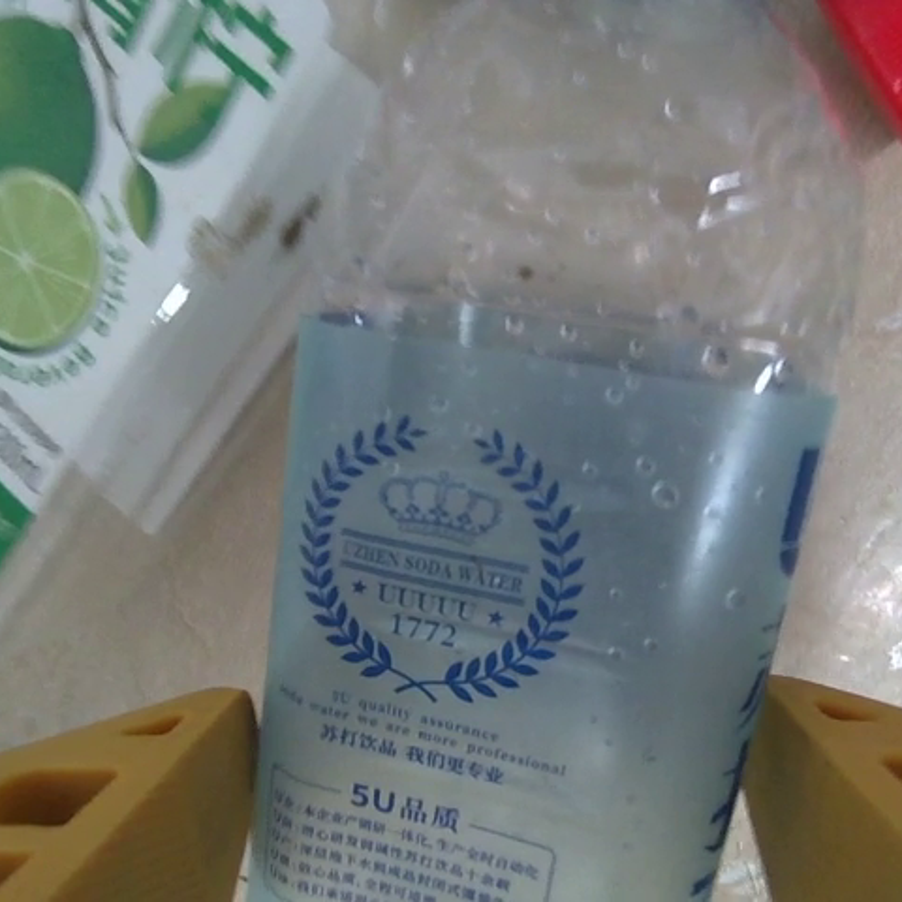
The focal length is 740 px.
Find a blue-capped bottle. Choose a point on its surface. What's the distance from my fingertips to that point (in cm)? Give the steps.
Where the fingertips would meet: at (492, 713), depth ≈ 9.4 cm
Blue-capped bottle: at (589, 681), depth ≈ 6.9 cm
Ahead = object depth − fingertip depth = 6.9 − 9.4 = -2.5 cm
Right of the fingertips ≈ 0.9 cm
Down from the fingertips ≈ -1.2 cm
Distance = √(ahead² + right² + down²) = √((-2.5)² + 0.9² + (-1.2)²) = 2.9 cm
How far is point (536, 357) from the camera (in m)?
0.07
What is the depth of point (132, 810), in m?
0.07
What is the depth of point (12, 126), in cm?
8.8
